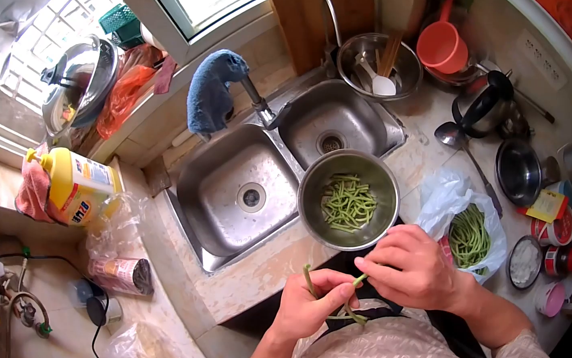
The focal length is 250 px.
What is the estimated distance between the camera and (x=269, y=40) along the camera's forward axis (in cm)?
63.2

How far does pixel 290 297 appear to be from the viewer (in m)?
0.274

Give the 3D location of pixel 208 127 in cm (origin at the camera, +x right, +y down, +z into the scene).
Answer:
(-13.8, -9.0, 41.7)

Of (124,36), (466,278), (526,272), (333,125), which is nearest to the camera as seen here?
(466,278)

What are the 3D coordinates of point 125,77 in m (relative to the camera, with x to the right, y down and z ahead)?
(-0.445, -0.274, 0.536)

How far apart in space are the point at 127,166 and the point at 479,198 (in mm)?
1022

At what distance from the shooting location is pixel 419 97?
0.621 metres

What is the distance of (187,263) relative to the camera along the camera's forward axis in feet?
2.187

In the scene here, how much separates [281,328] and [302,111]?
28.03 inches

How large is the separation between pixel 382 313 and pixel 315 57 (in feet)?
2.165

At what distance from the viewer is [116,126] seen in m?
0.556

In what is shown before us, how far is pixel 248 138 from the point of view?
0.826m

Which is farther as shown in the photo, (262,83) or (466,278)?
(262,83)

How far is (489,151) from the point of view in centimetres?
52.3

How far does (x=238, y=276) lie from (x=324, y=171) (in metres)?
0.367

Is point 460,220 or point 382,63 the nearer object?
point 460,220

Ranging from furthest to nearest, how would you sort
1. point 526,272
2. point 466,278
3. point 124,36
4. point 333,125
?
point 333,125 > point 124,36 > point 526,272 > point 466,278

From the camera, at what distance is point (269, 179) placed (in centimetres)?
86.2

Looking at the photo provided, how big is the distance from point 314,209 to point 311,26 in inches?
18.95

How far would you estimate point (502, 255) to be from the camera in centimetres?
35.8

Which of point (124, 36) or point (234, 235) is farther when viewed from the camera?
point (234, 235)

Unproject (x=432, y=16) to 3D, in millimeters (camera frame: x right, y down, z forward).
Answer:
(434, -498, 533)

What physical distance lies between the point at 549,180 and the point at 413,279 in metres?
0.602
